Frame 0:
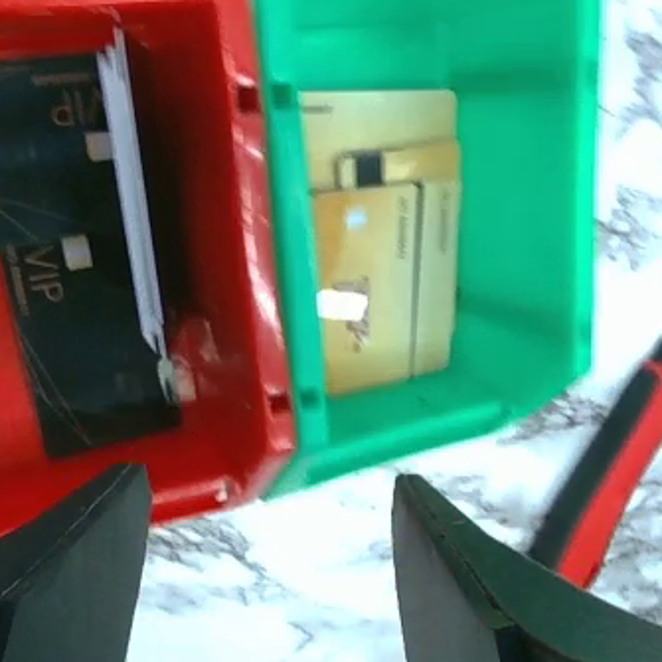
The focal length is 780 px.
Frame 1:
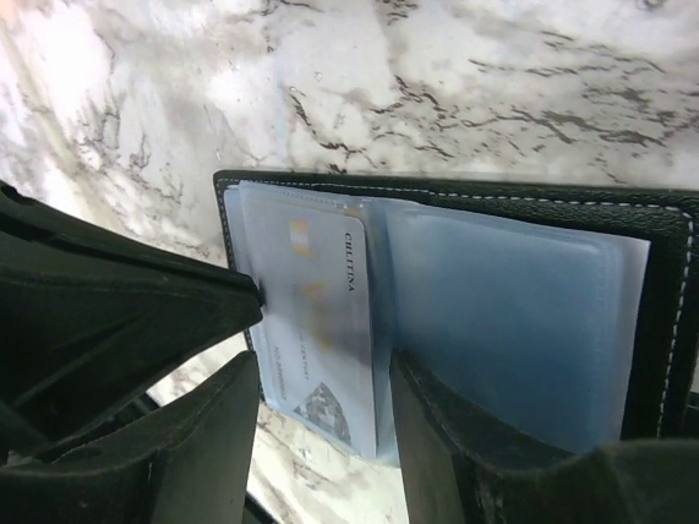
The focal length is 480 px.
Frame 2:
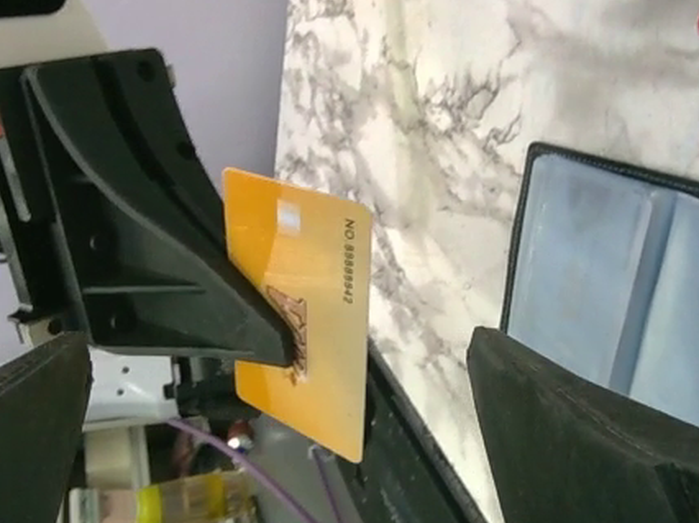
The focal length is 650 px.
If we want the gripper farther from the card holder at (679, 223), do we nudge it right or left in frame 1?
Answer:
left
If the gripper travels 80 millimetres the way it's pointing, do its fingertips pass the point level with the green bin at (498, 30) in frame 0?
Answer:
nope
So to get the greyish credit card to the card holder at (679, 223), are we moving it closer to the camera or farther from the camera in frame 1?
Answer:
closer
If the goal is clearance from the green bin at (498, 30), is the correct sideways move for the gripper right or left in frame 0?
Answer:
left
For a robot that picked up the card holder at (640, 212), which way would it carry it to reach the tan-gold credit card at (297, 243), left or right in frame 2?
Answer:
left
